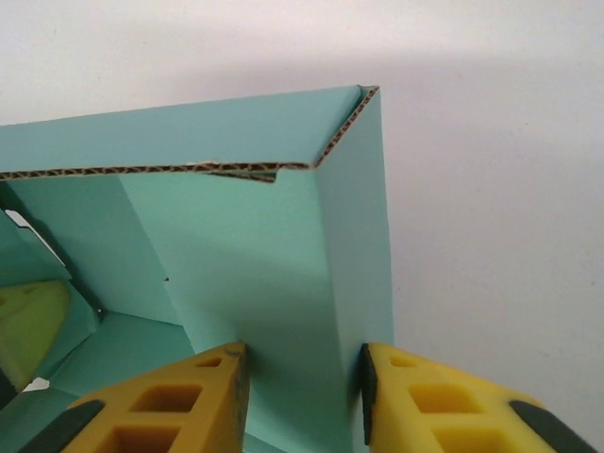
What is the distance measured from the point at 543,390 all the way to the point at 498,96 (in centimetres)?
10.6

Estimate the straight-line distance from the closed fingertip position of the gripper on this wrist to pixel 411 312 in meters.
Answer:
0.057

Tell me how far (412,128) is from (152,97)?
160mm

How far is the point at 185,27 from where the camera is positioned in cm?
22.8

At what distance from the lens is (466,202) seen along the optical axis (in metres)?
0.137

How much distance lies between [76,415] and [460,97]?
0.517 ft

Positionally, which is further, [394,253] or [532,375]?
[394,253]

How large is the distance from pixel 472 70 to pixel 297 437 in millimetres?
149

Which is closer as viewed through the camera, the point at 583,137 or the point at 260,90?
the point at 583,137

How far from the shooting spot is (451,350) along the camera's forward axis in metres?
0.127

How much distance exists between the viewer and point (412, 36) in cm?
16.4

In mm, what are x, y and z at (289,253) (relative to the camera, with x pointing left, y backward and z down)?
(3, -68, 5)

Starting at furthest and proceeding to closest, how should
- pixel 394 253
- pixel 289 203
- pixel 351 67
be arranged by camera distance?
pixel 351 67 → pixel 394 253 → pixel 289 203

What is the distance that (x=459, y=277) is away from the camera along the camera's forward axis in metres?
0.132

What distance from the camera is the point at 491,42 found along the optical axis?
0.488 feet

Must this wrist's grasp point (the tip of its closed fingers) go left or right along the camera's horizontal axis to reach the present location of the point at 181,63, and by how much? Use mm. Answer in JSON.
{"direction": "left", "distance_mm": 75}

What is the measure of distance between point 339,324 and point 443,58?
0.436 ft

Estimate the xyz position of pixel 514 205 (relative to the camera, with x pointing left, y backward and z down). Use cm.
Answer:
(-7.5, -13.1, -0.7)

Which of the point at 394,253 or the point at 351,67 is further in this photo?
the point at 351,67

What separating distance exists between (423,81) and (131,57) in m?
0.193

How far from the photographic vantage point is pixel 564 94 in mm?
133

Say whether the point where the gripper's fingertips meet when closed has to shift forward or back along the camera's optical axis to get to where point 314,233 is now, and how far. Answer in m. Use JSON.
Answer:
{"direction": "back", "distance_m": 0.030}

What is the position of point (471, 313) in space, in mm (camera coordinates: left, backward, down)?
(-58, -128, 31)

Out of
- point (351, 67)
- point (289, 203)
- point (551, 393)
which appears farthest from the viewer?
point (351, 67)

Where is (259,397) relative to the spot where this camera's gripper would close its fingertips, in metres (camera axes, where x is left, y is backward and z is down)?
(0.013, -0.003, 0.010)

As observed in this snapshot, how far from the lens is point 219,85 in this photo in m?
0.203

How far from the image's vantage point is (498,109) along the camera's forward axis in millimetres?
141
